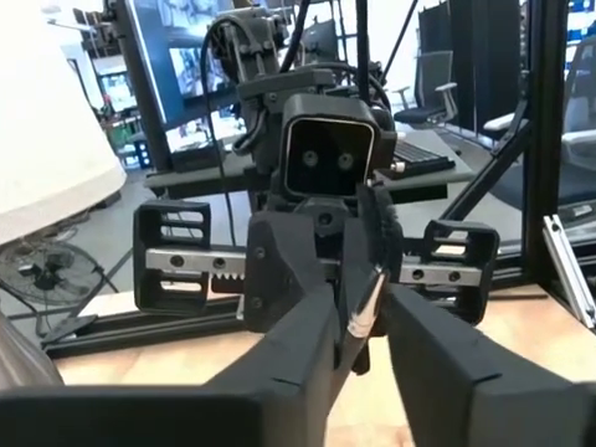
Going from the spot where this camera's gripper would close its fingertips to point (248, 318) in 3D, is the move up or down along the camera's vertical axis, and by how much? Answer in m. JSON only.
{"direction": "down", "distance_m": 0.025}

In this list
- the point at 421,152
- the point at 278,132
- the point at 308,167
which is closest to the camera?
the point at 308,167

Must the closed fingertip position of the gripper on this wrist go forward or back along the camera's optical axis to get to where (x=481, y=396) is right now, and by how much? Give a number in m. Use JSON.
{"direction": "back", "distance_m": 0.054}

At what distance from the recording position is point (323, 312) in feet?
0.28

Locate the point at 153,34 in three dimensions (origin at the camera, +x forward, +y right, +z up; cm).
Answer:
(92.1, -32.5, 42.7)

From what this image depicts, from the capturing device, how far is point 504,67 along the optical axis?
335.8cm

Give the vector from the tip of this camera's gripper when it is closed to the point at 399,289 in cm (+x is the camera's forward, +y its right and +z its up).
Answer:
(-1.0, 1.0, 0.4)

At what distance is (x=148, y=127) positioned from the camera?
97.6cm

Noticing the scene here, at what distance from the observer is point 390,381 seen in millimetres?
451

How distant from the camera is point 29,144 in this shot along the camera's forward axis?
226 millimetres

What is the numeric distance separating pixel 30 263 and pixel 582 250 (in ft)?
9.03

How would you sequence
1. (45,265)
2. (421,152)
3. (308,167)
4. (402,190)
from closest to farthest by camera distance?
1. (308,167)
2. (402,190)
3. (421,152)
4. (45,265)

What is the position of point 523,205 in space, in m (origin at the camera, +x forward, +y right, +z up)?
(0.550, 0.318, 0.025)

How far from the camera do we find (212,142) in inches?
40.88

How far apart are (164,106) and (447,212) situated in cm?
70.8

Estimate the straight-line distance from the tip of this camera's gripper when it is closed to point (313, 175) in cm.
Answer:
11.7

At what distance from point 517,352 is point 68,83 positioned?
512mm

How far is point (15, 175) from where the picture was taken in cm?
21.7

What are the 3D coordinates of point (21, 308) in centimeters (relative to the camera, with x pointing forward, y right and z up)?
(289.9, -194.5, -60.0)

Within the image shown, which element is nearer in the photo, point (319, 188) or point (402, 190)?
point (319, 188)

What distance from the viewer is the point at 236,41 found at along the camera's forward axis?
398 mm

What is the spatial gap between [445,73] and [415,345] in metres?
4.68

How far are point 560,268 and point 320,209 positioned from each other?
18.39 inches

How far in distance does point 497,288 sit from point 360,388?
10.85 inches

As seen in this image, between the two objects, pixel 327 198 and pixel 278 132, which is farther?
pixel 278 132

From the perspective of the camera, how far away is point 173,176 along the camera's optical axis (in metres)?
1.03
